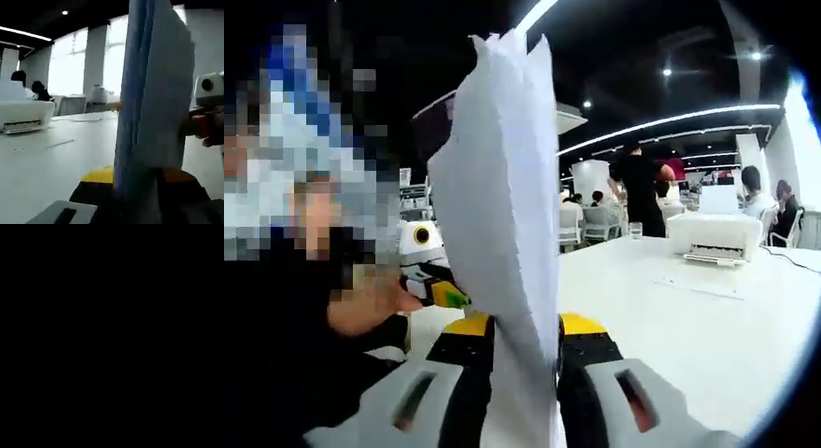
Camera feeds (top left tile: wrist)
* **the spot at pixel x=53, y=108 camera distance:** 32.7 in
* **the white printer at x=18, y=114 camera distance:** 27.1 in
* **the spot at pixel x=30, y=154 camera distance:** 17.0 in
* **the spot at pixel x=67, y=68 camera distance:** 148.0 in
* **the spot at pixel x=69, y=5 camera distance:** 103.9 in
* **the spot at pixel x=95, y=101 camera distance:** 102.9 in
